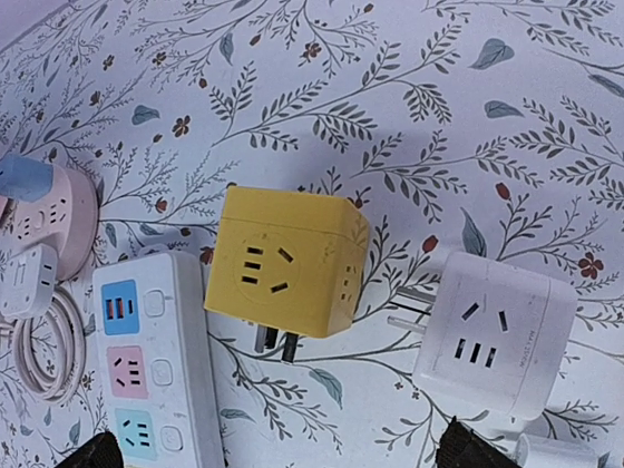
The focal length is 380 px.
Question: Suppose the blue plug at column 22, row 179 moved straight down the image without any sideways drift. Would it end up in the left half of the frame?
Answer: yes

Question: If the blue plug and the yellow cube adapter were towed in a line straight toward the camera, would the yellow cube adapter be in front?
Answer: yes

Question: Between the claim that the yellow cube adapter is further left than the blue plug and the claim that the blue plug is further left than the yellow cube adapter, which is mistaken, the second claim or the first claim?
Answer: the first claim

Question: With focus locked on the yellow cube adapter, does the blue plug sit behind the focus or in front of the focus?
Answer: behind the focus

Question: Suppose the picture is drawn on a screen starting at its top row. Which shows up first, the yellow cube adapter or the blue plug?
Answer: the blue plug

